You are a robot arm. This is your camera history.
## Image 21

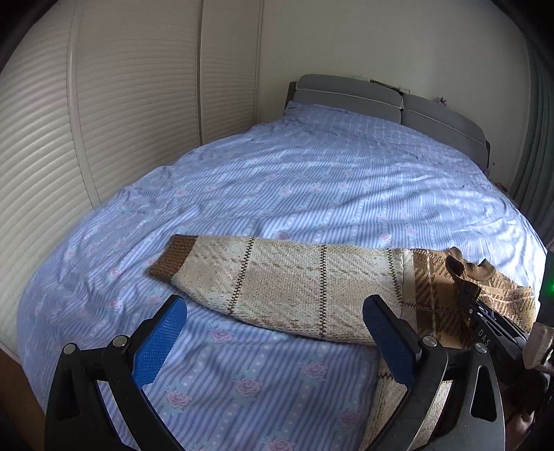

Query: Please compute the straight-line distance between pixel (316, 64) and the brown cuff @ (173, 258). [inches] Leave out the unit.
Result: 82.0
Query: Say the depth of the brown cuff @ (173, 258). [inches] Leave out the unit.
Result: 10.8
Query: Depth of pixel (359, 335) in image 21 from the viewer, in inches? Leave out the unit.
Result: 7.6
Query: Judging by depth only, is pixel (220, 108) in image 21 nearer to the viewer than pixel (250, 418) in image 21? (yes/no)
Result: No
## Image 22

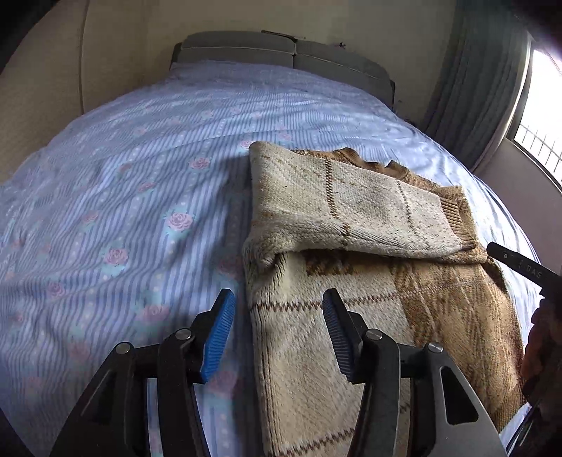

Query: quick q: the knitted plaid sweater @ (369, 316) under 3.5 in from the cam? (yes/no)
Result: No
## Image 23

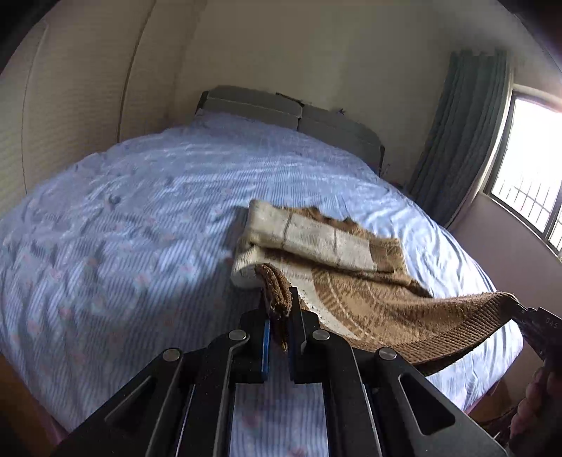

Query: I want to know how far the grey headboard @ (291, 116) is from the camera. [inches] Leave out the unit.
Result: 70.0
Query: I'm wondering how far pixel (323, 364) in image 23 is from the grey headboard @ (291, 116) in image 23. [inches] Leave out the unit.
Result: 81.8
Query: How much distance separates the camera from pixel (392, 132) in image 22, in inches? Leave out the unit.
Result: 23.1
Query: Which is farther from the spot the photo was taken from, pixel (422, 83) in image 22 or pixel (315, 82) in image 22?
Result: pixel (422, 83) in image 22
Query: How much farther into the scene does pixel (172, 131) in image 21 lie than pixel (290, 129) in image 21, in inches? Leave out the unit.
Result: 6.8
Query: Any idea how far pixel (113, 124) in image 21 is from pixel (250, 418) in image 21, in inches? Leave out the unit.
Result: 46.6
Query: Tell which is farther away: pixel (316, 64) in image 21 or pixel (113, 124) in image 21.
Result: pixel (316, 64) in image 21
